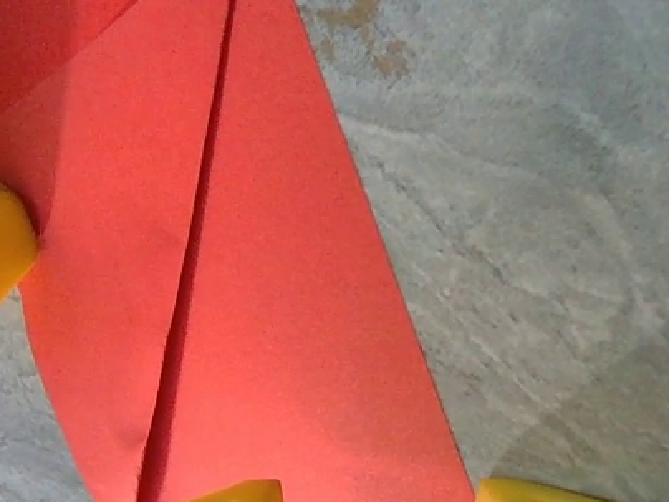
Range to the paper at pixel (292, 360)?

10.3 cm

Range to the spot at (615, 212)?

6.5 cm

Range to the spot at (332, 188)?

8.6 cm

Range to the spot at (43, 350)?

15.4 cm

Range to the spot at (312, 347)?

9.9 cm

